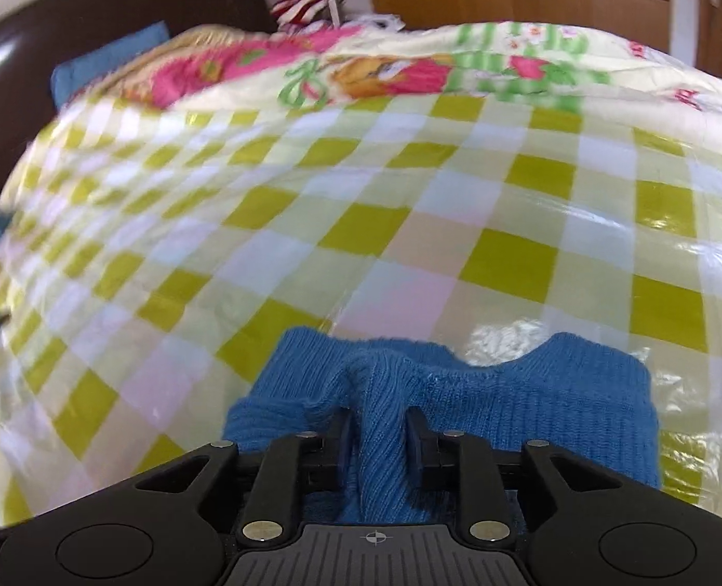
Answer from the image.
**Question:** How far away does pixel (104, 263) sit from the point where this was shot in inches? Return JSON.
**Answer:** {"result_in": 13.9}

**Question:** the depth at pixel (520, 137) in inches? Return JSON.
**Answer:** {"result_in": 13.3}

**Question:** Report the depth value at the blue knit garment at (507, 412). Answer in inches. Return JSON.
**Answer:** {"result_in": 4.7}

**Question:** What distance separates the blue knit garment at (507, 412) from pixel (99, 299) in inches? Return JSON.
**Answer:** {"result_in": 13.9}

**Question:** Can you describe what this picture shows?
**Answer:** A black gripper pinches a piece of blue ribbed fabric lying on a shiny checked cover, with a colourful printed cloth bunched up behind it.

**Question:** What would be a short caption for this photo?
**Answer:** Gripper holding blue ribbed fabric

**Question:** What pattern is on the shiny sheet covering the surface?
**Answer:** Green, white and pale checks

